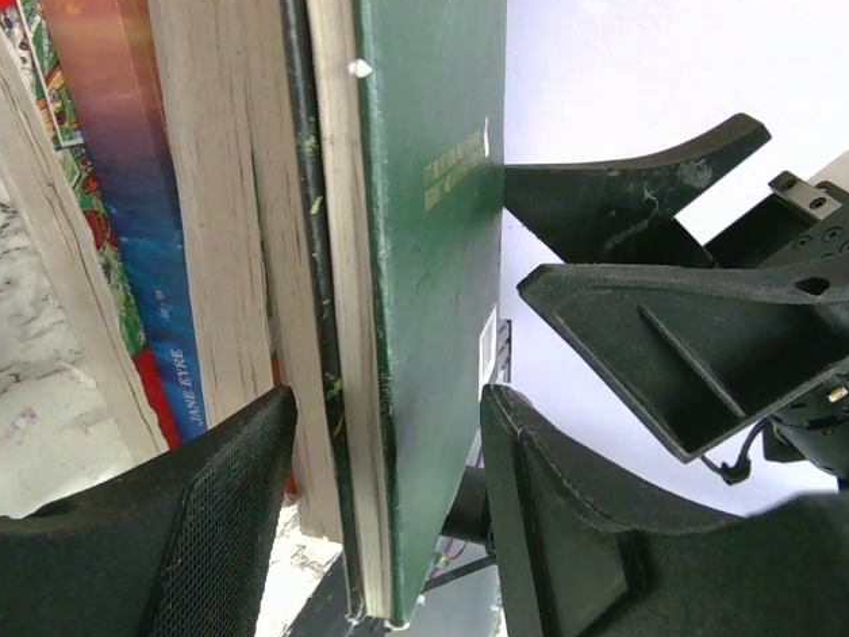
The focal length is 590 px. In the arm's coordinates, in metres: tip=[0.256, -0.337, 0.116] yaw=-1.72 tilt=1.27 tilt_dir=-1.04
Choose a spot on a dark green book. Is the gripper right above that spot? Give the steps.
Dark green book: pixel (407, 46)
Spot straight below the gripper: (128, 360)
Offset right in the image: about -0.011 m (measured in the arm's xy plane; from this camera angle, the point appears right of the landing spot)
Offset up in the image: about 0.080 m
Image right, in the arm's axes = (cos(yaw), sin(yaw)) = (cos(-1.72), sin(-1.72)) = (-0.149, -0.989)
Image up, in the arm's axes = (-sin(yaw), cos(yaw)) = (0.989, -0.149)
Move = offset right * image right + offset up * image up = -0.011 * (-0.149, -0.989) + 0.080 * (0.989, -0.149) = (0.081, -0.001) m
New position = tip + move = (0.256, -0.337) + (0.081, -0.001) = (0.337, -0.338) m
Distance to move = sqrt(0.081^2 + (-0.001)^2) = 0.081 m
Lined up (within 0.02 m)? 0.081 >= 0.02, so no
